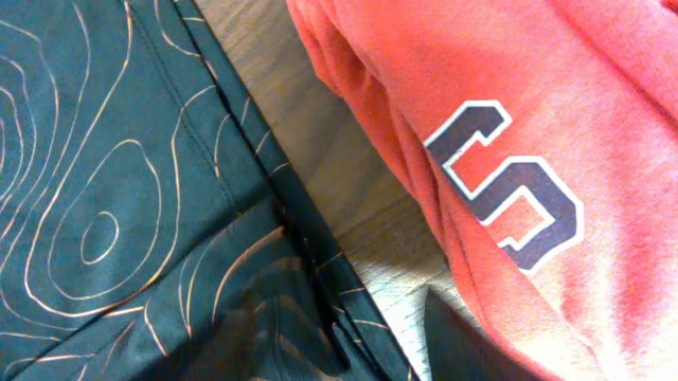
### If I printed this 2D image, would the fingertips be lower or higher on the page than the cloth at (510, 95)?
Lower.

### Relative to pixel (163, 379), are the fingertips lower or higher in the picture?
Higher.

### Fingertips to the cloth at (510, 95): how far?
About 0.077 m.

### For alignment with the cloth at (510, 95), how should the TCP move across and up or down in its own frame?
0.047 m right and 0.056 m up.

